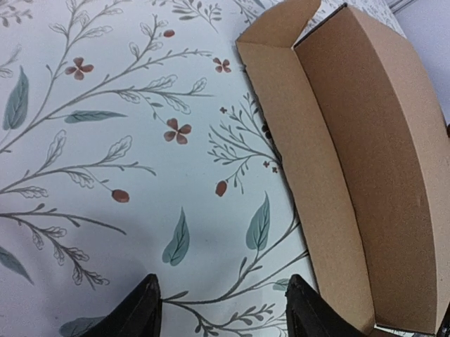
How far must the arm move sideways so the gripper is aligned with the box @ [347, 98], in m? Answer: 0.084 m right
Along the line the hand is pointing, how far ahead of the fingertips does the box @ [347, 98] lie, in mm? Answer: roughly 88 mm
